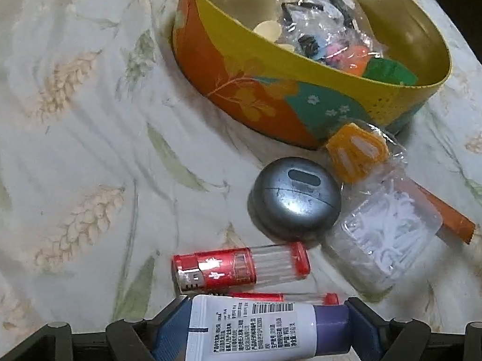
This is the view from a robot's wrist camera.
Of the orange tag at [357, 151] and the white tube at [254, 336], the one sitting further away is the orange tag.
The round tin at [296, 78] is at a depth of 9.2 in.
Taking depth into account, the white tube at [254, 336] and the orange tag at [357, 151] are 6.8 in apart.
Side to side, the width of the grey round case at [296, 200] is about 2.5 in.
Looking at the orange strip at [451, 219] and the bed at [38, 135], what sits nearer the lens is the bed.
